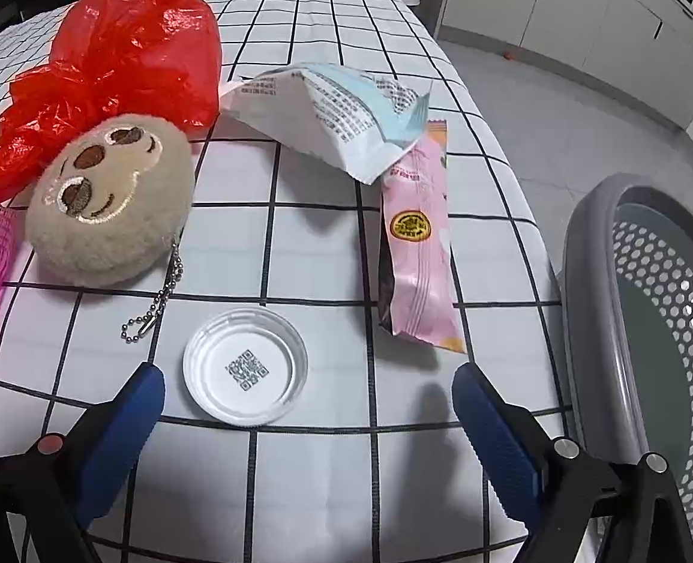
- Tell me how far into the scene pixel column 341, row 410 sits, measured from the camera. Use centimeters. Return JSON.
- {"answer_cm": 11.5}
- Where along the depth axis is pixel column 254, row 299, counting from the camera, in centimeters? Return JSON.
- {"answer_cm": 13.1}
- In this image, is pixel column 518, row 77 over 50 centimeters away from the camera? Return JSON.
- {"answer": true}
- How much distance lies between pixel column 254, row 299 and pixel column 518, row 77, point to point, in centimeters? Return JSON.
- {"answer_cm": 168.9}
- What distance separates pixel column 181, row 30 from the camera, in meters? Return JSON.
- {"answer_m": 0.118}
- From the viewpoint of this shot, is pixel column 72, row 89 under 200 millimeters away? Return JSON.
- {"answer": true}
